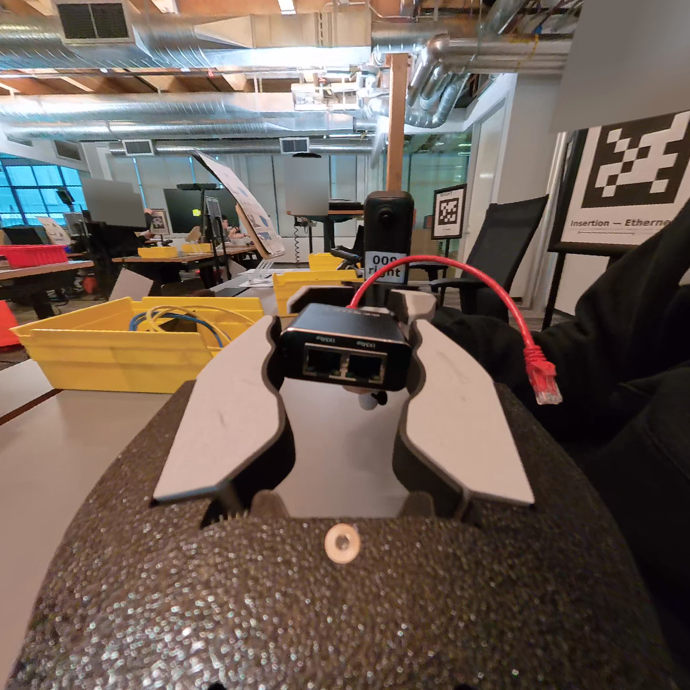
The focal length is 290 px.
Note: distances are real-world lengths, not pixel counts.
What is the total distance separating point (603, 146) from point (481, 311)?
72.7cm

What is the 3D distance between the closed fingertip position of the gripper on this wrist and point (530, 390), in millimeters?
252

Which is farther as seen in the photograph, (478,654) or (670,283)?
(670,283)

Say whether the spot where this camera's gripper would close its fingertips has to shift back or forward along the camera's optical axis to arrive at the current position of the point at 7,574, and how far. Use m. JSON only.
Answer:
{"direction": "forward", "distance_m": 0.062}

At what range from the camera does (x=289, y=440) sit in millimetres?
77

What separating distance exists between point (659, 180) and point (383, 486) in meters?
0.687

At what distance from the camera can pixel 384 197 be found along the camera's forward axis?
255 millimetres

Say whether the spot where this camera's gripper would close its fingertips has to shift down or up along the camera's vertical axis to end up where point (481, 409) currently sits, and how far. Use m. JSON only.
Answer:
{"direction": "down", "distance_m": 0.028}

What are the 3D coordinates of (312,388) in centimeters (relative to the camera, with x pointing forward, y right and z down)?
(44.1, -4.9, 6.6)

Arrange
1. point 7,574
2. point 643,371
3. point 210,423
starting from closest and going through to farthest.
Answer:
point 210,423 < point 7,574 < point 643,371

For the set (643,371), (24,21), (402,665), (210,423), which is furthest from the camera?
(24,21)

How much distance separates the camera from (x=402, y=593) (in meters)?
0.043

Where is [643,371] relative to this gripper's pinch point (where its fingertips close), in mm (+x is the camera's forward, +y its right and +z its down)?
(115, 267, 35)

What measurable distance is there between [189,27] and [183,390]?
4.208m

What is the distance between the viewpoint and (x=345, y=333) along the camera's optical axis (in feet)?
0.363

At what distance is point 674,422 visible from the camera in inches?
7.02

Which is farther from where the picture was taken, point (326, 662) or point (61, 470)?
point (61, 470)

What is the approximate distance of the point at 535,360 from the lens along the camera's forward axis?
0.170 meters

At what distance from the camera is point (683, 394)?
18.3 centimetres

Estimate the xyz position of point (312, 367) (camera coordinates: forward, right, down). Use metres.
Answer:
(0.113, -0.013, 0.009)

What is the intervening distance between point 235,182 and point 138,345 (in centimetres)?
116.7

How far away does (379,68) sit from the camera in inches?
130.31

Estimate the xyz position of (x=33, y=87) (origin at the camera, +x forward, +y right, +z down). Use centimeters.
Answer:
(469.6, -505.7, -418.3)

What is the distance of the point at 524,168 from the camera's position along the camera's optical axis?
3409 mm

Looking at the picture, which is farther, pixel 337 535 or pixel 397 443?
pixel 397 443

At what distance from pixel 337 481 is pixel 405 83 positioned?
14.331ft
